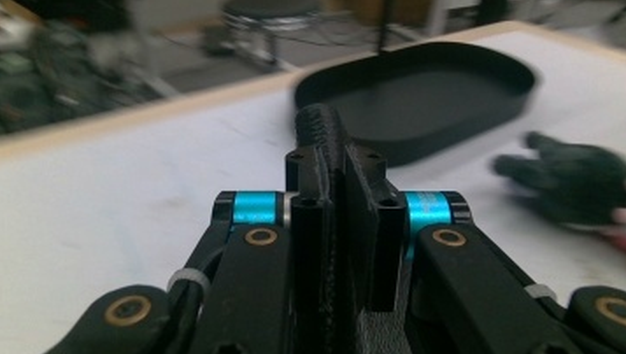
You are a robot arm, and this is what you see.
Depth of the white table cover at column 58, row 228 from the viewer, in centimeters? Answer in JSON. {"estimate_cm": 26.2}
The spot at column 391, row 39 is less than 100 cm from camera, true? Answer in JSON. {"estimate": false}
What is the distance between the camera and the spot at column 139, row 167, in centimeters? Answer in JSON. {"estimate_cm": 31.9}
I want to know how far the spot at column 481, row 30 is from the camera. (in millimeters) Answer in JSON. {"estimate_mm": 689}
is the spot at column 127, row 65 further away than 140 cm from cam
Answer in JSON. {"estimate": true}
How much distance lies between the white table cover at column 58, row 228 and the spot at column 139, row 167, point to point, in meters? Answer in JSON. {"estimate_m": 0.080}
